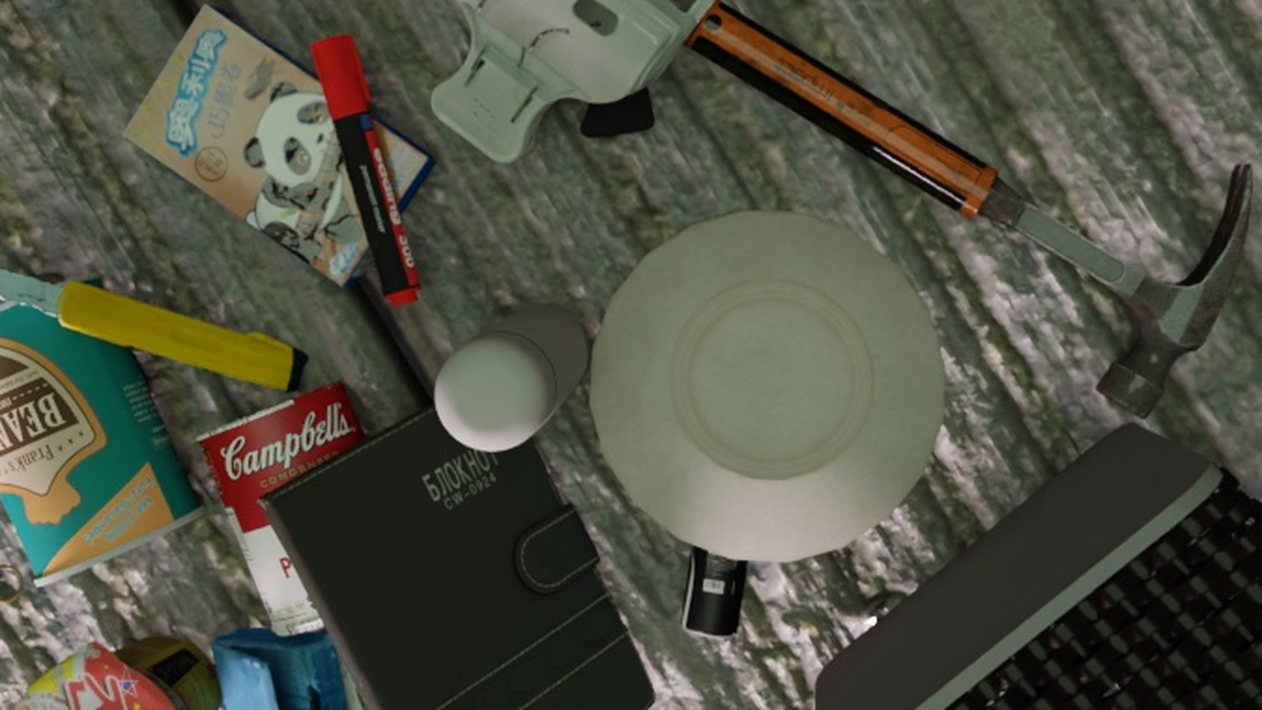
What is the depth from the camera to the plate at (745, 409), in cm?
90.7
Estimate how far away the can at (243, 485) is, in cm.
93.6
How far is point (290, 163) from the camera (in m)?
0.93
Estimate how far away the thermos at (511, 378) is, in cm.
84.3
